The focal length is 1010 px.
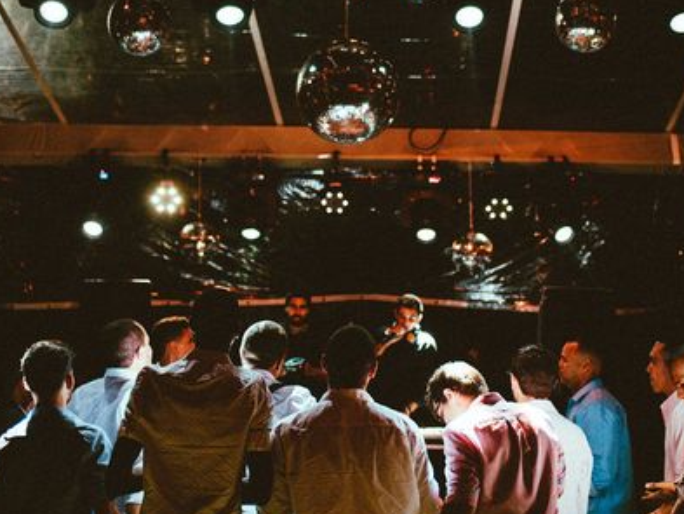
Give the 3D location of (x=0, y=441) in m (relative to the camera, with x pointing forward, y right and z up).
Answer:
(3.71, -1.21, -0.65)

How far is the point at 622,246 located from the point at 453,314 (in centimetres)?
154

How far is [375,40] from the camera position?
668 centimetres

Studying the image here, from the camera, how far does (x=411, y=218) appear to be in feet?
25.0

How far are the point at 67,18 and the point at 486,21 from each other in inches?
120

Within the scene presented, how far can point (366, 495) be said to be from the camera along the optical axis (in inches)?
131

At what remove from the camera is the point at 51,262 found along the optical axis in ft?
27.7

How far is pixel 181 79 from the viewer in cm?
711

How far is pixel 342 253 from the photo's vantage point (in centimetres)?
866

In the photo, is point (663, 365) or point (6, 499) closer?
point (6, 499)

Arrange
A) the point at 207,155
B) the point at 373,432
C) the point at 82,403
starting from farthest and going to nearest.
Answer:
1. the point at 207,155
2. the point at 82,403
3. the point at 373,432

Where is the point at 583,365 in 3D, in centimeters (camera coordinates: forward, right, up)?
(528, 127, -57)

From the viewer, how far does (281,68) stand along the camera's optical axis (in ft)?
22.7

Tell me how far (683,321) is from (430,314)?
6.89 ft

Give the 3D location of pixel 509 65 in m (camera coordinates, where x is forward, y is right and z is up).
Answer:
(6.82, 1.15, 1.31)

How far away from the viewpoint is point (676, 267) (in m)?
8.17

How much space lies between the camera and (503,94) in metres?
7.15

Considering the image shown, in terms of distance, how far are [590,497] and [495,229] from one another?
359cm

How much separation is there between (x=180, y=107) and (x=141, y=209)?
129cm

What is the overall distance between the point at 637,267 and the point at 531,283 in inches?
34.6

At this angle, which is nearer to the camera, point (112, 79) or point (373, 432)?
point (373, 432)

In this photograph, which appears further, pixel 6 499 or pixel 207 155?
pixel 207 155

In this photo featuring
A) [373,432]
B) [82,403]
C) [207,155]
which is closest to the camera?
[373,432]
